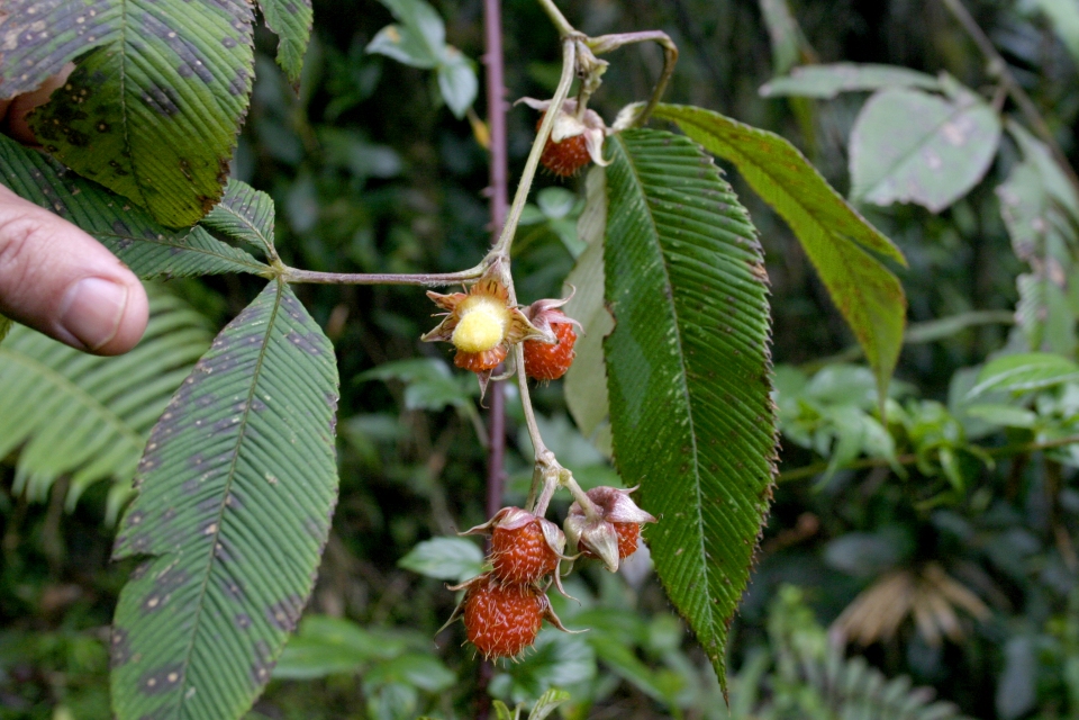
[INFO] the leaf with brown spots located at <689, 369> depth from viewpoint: 0.207 meters
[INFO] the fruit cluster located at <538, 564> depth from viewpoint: 0.190 meters
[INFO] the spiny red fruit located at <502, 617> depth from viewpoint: 0.196 meters
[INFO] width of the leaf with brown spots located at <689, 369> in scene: 0.035 meters
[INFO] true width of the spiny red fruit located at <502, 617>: 0.016 meters
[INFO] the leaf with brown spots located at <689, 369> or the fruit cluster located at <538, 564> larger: the leaf with brown spots
